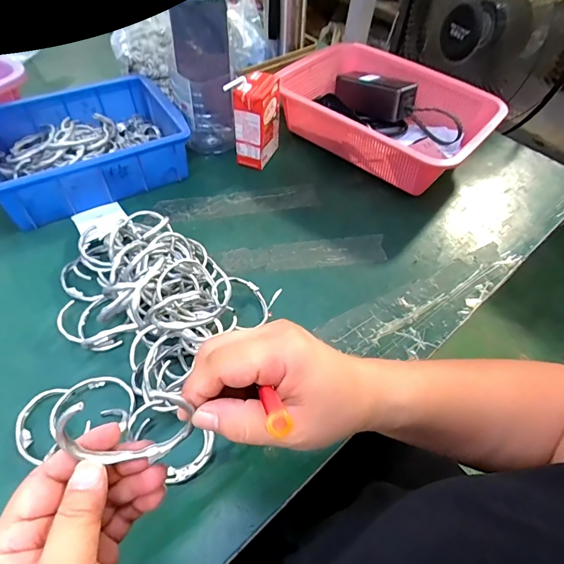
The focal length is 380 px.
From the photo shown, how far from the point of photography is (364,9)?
1.946ft

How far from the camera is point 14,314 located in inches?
15.42

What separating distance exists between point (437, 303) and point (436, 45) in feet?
1.954

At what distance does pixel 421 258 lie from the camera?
0.467 m

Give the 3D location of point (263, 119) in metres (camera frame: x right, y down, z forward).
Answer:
(-0.025, -0.211, 0.493)

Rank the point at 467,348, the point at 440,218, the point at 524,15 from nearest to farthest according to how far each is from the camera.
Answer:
the point at 440,218
the point at 524,15
the point at 467,348

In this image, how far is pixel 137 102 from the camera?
574mm

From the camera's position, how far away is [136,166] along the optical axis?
0.476 metres

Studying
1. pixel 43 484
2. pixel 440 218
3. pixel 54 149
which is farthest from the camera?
pixel 440 218

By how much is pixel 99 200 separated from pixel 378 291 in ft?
1.193

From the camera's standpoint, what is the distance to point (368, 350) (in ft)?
1.275

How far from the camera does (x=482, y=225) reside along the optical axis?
501mm

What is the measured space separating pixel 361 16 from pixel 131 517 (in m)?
0.712

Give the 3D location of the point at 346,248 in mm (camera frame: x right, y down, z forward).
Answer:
(80, -42, 471)

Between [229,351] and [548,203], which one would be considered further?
[548,203]

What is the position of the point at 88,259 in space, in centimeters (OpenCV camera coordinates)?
(-21.2, -2.4, 41.7)

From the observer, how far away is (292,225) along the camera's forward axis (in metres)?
0.489

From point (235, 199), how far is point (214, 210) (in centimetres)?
3.4

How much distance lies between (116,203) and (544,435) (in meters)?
0.500

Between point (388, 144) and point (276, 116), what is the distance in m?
0.162

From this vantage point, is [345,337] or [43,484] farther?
[345,337]

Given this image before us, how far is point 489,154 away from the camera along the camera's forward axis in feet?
1.971

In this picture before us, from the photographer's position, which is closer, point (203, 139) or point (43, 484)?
point (43, 484)
